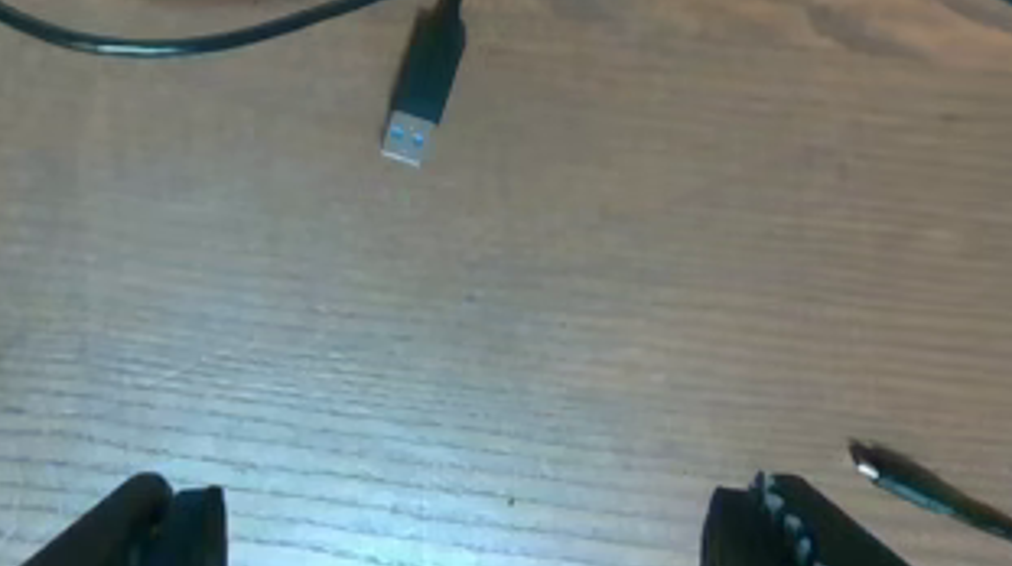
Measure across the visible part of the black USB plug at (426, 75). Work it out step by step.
Real size ≈ 4.9 cm
Endpoints: (398, 161), (452, 0)
Size in pixels = √((452 − 398)² + (161 − 0)²) = 170 px
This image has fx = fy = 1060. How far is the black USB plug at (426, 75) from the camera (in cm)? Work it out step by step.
Distance from the camera = focal length × real size / size in pixels = 1060 × 4.9 / 170 = 30.6 cm
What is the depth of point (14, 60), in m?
0.298
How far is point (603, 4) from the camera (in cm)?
31.6
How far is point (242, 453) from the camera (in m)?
0.304
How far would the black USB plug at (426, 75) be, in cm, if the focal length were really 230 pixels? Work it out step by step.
Distance from the camera = focal length × real size / size in pixels = 230 × 4.9 / 170 = 6.6 cm
